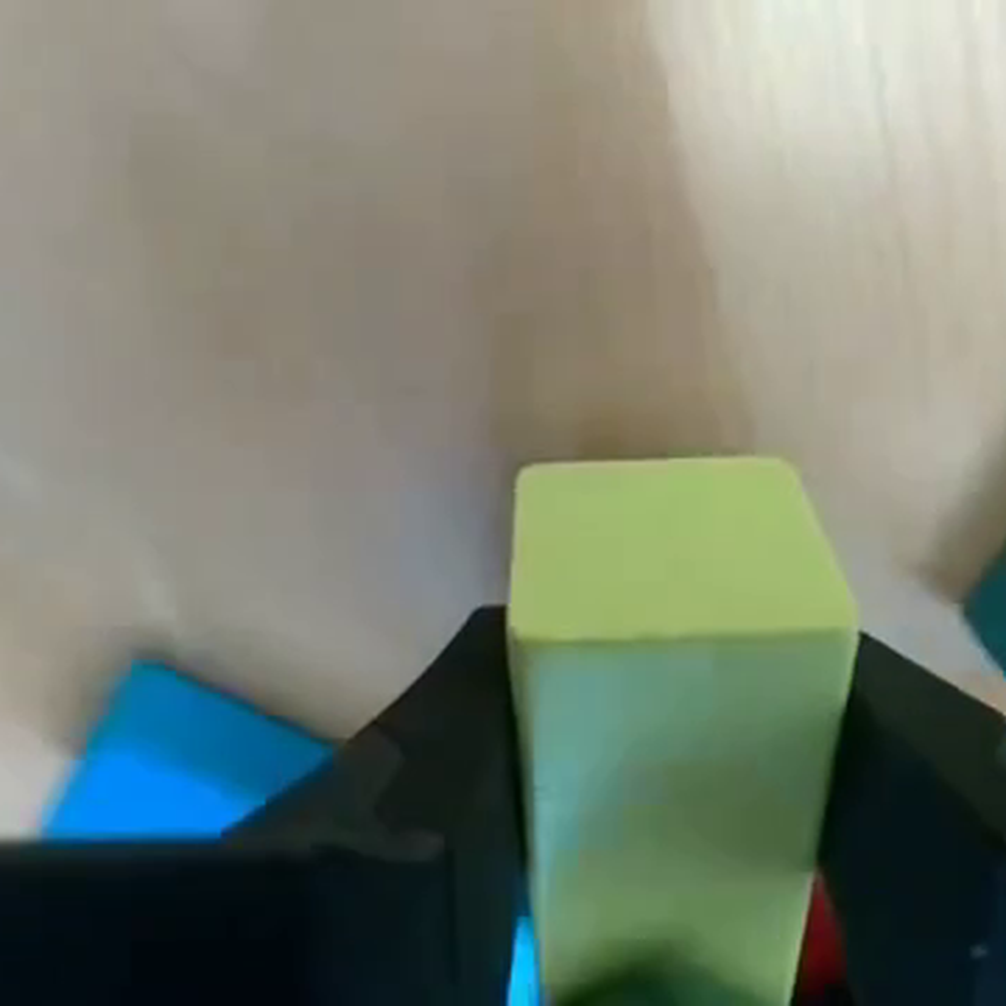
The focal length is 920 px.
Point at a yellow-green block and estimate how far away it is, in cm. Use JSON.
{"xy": [680, 599], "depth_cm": 7.9}
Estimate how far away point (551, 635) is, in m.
0.076
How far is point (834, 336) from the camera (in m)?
0.104
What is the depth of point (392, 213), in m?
0.095
